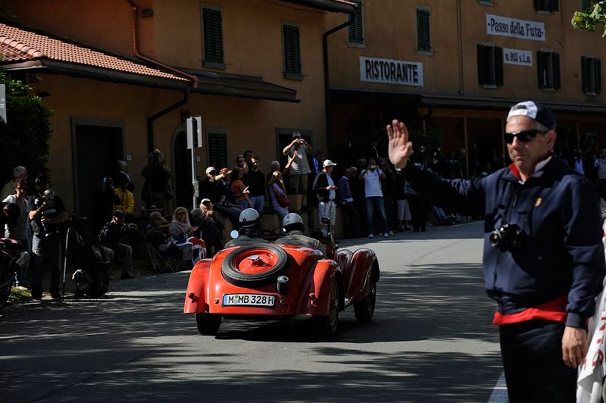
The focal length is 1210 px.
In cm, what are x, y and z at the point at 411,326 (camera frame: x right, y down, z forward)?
(111, 127, 1242)

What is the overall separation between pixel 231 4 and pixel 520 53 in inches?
702

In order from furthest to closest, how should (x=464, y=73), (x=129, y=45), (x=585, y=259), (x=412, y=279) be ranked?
(x=464, y=73) > (x=129, y=45) > (x=412, y=279) > (x=585, y=259)

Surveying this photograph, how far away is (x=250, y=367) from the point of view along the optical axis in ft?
32.3

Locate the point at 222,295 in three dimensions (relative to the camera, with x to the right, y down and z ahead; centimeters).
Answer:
(-76, 89, 1149)

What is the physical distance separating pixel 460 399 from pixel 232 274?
3775 millimetres

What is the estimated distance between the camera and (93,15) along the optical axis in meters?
28.0

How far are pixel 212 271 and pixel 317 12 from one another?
23576 millimetres

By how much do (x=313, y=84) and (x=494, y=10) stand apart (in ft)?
39.8

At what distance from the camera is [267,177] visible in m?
27.1

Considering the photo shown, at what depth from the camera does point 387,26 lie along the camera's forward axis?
3828 centimetres

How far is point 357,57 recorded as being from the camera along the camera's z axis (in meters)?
36.8

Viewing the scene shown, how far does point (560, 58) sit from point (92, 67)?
28.0 meters

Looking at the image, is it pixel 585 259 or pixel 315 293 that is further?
pixel 315 293

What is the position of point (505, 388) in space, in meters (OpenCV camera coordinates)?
(1.45, 1.34, 8.70)

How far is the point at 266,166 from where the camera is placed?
31484 millimetres

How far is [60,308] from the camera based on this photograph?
15.3m

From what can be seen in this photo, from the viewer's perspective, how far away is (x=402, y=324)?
12578 mm

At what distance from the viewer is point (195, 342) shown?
1148 cm

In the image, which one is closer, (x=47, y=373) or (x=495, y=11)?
(x=47, y=373)

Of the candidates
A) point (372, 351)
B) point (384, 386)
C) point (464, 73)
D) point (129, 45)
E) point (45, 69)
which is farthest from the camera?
point (464, 73)

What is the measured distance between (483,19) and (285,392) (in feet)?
118

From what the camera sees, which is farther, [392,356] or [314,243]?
[314,243]
